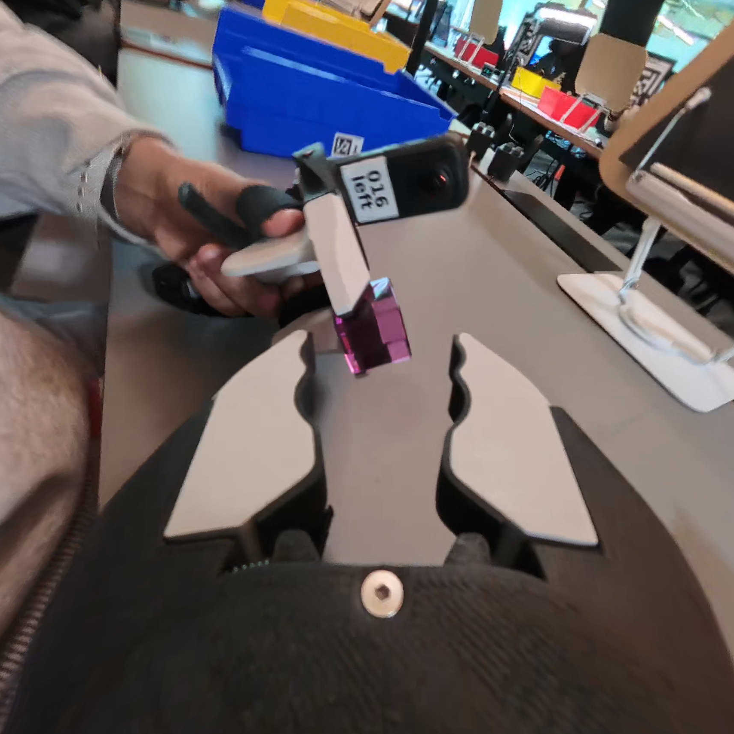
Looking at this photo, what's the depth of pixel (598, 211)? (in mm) 1644 millimetres from the camera.
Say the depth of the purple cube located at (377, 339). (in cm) Maybe 12.5 centimetres.
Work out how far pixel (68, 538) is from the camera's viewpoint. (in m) 0.187 metres, roughly.
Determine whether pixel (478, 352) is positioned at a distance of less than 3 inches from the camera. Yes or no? no
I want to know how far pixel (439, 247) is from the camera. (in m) Around 0.418 metres.
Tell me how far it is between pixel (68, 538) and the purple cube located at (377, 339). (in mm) Around 192 millimetres, point to point.
